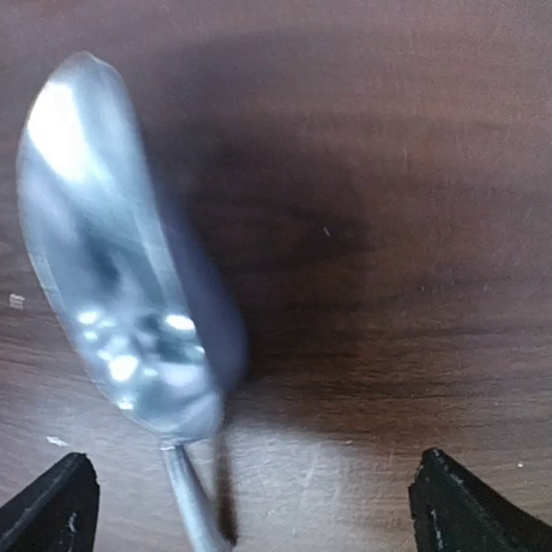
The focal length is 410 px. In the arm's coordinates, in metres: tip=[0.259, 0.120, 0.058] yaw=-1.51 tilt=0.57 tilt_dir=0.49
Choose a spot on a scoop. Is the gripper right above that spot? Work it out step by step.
Scoop: pixel (147, 311)
Going straight down, the gripper lands at: (288, 424)
Offset right in the image ≈ -0.026 m
Offset up in the image ≈ 0.043 m
Image right, in the arm's axes = (cos(yaw), sin(yaw)) = (cos(-1.51), sin(-1.51)) = (0.061, -0.998)
Image up, in the arm's axes = (-sin(yaw), cos(yaw)) = (0.998, 0.061)
Move = offset right * image right + offset up * image up = -0.026 * (0.061, -0.998) + 0.043 * (0.998, 0.061) = (0.041, 0.029) m
Goal = tip + move = (0.259, 0.120) + (0.041, 0.029) = (0.300, 0.149) m
Length of the move = sqrt(0.041^2 + 0.029^2) = 0.050 m
Lined up (within 0.02 m)? 0.050 >= 0.02, so no
